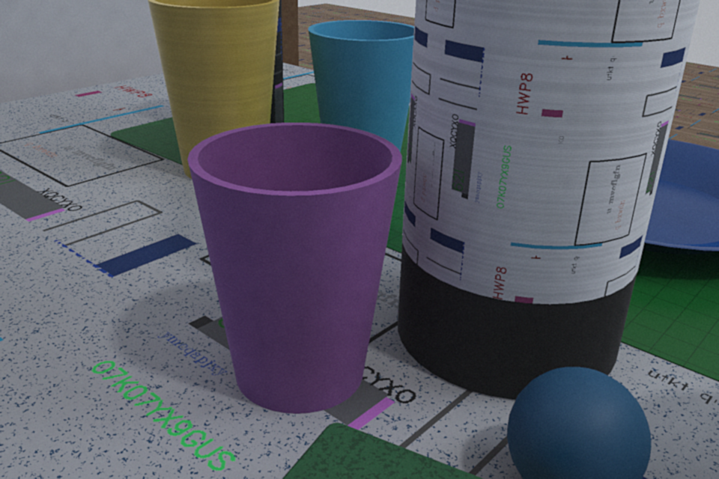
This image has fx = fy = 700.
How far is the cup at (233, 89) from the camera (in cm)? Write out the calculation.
Actual size ≈ 6.0 cm
Opposite edges: (166, 89), (272, 89)
Apparent size = 272 - 166 = 106 px
Depth = focal length · actual size / apparent size = 700 · 6.0 / 106 = 39.6 cm
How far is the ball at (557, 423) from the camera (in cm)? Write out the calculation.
Actual size ≈ 3.8 cm
Opposite edges: (508, 423), (648, 423)
Apparent size = 648 - 508 = 140 px
Depth = focal length · actual size / apparent size = 700 · 3.8 / 140 = 19.0 cm
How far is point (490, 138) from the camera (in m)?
0.210
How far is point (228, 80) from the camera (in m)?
0.386
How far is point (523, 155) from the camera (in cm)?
20.8
